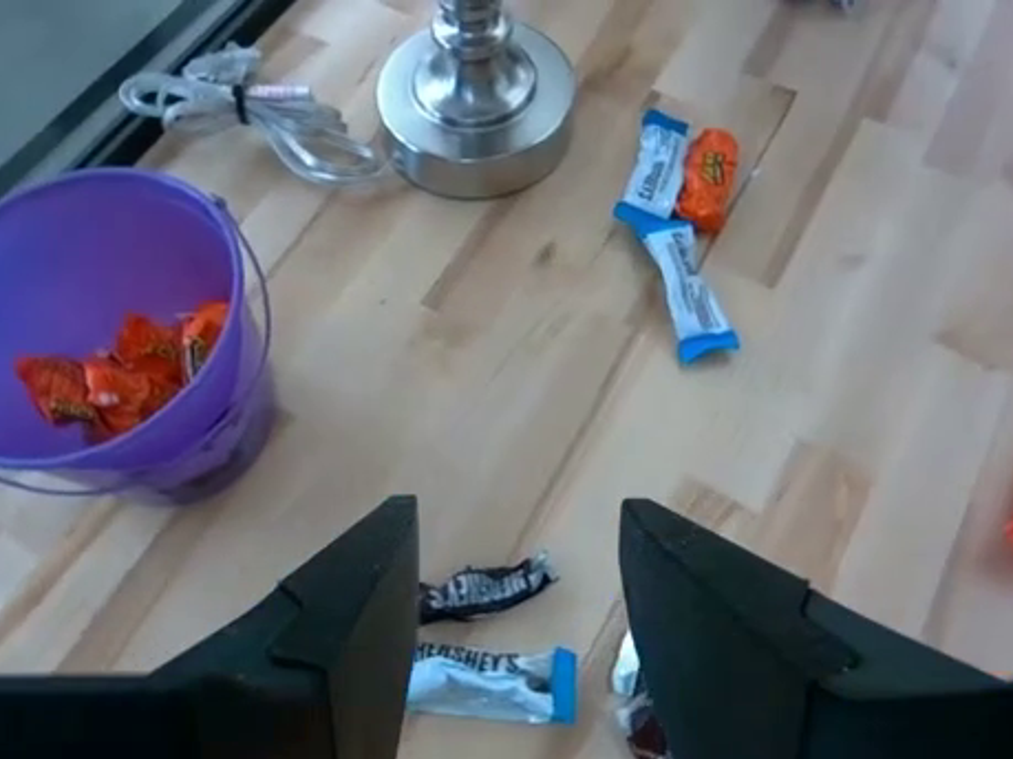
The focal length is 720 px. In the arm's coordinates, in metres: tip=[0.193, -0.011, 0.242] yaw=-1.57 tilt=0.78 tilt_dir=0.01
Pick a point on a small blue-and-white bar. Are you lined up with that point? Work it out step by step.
Small blue-and-white bar: pixel (493, 682)
Going straight down, the gripper lands at: (485, 661)
Offset right in the picture ≈ 0.004 m
Offset up in the picture ≈ -0.010 m
Picture right, in the arm's axes = (cos(yaw), sin(yaw)) = (cos(-1.57), sin(-1.57)) = (0.001, -1.000)
Picture up, in the arm's axes = (-sin(yaw), cos(yaw)) = (1.000, 0.001)
Move = offset right · picture right + offset up · picture up = 0.004 · (0.001, -1.000) + (-0.010) · (1.000, 0.001) = (-0.010, -0.004) m
Target = tip + move = (0.193, -0.011) + (-0.010, -0.004) = (0.183, -0.015) m
Length of the move = √((-0.010)² + (-0.004)²) = 0.011 m
Lined up (within 0.02 m)? 0.011 < 0.02, so yes
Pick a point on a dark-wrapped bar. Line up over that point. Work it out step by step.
Dark-wrapped bar: pixel (488, 590)
Going straight down, the gripper lands at: (485, 661)
Offset right in the picture ≈ 0.002 m
Offset up in the picture ≈ 0.032 m
Picture right, in the arm's axes = (cos(yaw), sin(yaw)) = (cos(-1.57), sin(-1.57)) = (0.001, -1.000)
Picture up, in the arm's axes = (-sin(yaw), cos(yaw)) = (1.000, 0.001)
Move = offset right · picture right + offset up · picture up = 0.002 · (0.001, -1.000) + 0.032 · (1.000, 0.001) = (0.032, -0.002) m
Target = tip + move = (0.193, -0.011) + (0.032, -0.002) = (0.225, -0.013) m
Length of the move = √(0.032² + (-0.002)²) = 0.032 m
Lined up before moving (within 0.02 m)? 0.032 ≥ 0.02, so no
